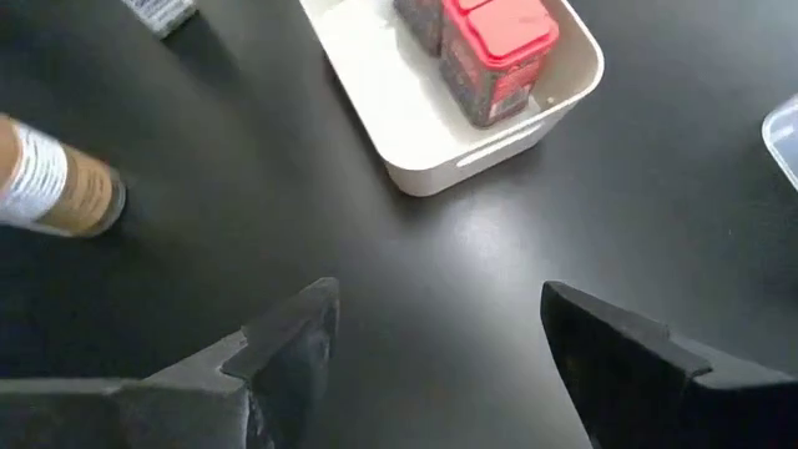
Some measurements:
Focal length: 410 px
Along the image's horizontal axis, which side of the white-lidded jar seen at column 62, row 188 do the jaws fall on?
right
As seen in this image, should the gripper go down or up to get clear of the red-lidded spice tin seen at column 422, row 29?
down
The red blocky spice tin seen at column 500, row 31 needs to end up where the red-lidded spice tin seen at column 422, row 29 is; how far left/right, up/down and forward/back should it go by the camera's axes? I need it in inches. Positive means left and up and forward.
[1.6, 1.5, 3.0]
In the wrist camera image, does the red blocky spice tin seen at column 500, row 31 need to be moved right or left to be at the white tray seen at column 362, row 48?
left
